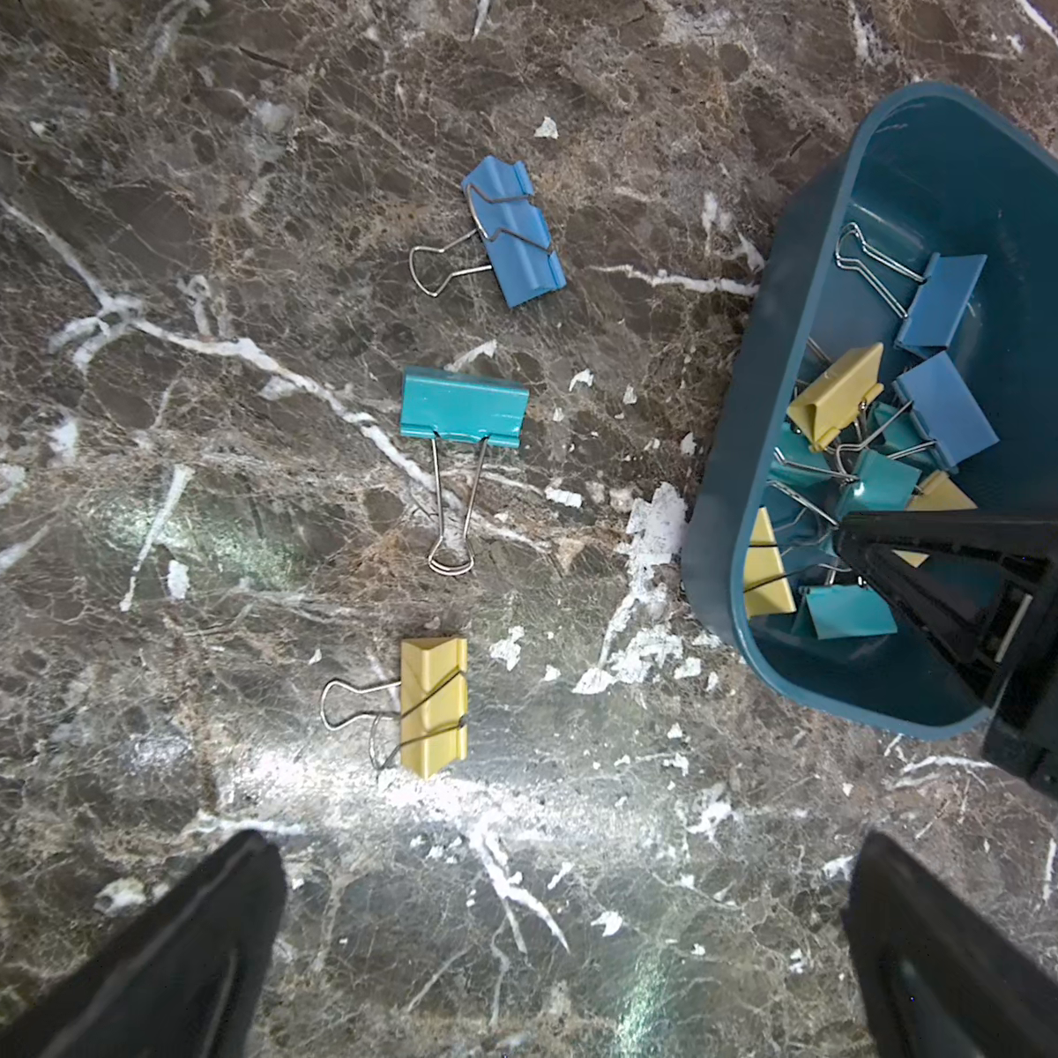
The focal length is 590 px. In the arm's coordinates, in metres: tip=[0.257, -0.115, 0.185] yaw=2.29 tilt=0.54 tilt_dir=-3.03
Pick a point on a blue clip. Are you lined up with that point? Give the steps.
Blue clip: pixel (941, 406)
Going straight down, the gripper lands at: (435, 649)
Error right in the image ~ 0.248 m
Error up in the image ~ 0.100 m
Image right, in the arm's axes = (cos(yaw), sin(yaw)) = (cos(2.29), sin(2.29)) = (-0.659, 0.752)
Image up, in the arm's axes = (-sin(yaw), cos(yaw)) = (-0.752, -0.659)
Move = error right * image right + error up * image up = 0.248 * (-0.659, 0.752) + 0.100 * (-0.752, -0.659) = (-0.239, 0.121) m
Target = tip + move = (0.257, -0.115) + (-0.239, 0.121) = (0.018, 0.006) m
Length of the move = sqrt((-0.239)**2 + 0.121**2) = 0.268 m
Lined up (within 0.02 m)? 0.268 >= 0.02, so no
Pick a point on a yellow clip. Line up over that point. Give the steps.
Yellow clip: pixel (829, 406)
Going straight down, the gripper lands at: (435, 649)
Error right in the image ~ 0.183 m
Error up in the image ~ 0.099 m
Image right, in the arm's axes = (cos(yaw), sin(yaw)) = (cos(2.29), sin(2.29)) = (-0.659, 0.752)
Image up, in the arm's axes = (-sin(yaw), cos(yaw)) = (-0.752, -0.659)
Move = error right * image right + error up * image up = 0.183 * (-0.659, 0.752) + 0.099 * (-0.752, -0.659) = (-0.195, 0.072) m
Target = tip + move = (0.257, -0.115) + (-0.195, 0.072) = (0.062, -0.043) m
Length of the move = sqrt((-0.195)**2 + 0.072**2) = 0.208 m
Lined up already (within 0.02 m)? 0.208 >= 0.02, so no
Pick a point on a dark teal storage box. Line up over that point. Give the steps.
Dark teal storage box: pixel (946, 182)
Going straight down, the gripper lands at: (435, 649)
Error right in the image ~ 0.238 m
Error up in the image ~ 0.198 m
Image right, in the arm's axes = (cos(yaw), sin(yaw)) = (cos(2.29), sin(2.29)) = (-0.659, 0.752)
Image up, in the arm's axes = (-sin(yaw), cos(yaw)) = (-0.752, -0.659)
Move = error right * image right + error up * image up = 0.238 * (-0.659, 0.752) + 0.198 * (-0.752, -0.659) = (-0.306, 0.048) m
Target = tip + move = (0.257, -0.115) + (-0.306, 0.048) = (-0.049, -0.067) m
Length of the move = sqrt((-0.306)**2 + 0.048**2) = 0.310 m
Lined up already (within 0.02 m)? 0.310 >= 0.02, so no
